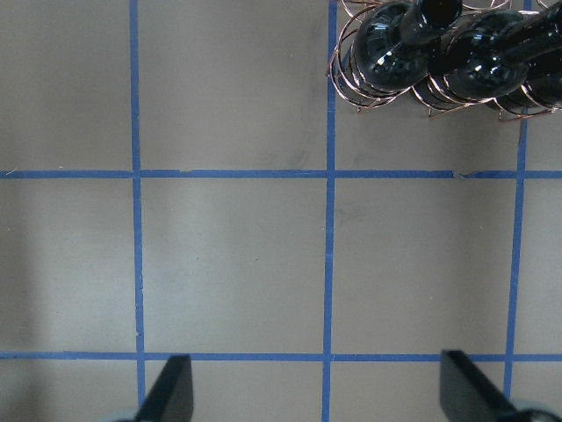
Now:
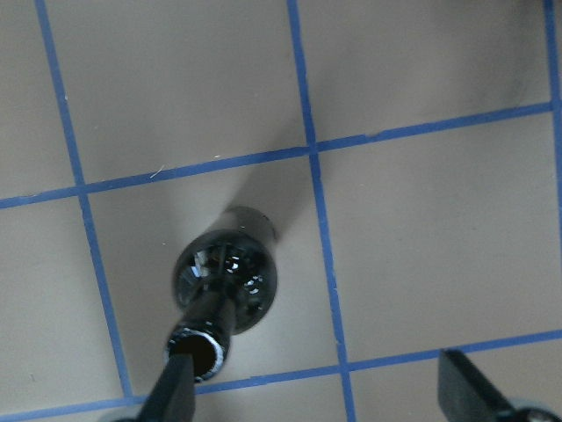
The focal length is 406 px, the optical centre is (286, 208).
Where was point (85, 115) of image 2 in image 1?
out of view
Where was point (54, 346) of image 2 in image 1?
out of view
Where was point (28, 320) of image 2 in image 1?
out of view
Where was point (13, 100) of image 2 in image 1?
out of view
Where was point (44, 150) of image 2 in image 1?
out of view
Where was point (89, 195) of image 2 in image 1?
out of view
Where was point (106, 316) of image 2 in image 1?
out of view
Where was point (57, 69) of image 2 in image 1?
out of view
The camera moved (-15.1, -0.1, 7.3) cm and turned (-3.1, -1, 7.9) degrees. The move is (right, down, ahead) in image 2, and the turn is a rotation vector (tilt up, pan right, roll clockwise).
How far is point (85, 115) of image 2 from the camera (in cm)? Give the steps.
Same point in image 1: out of view, so can't triangulate
Depth ≈ 43.2 cm
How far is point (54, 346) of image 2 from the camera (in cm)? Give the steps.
Same point in image 1: out of view, so can't triangulate
Depth ≈ 47.2 cm
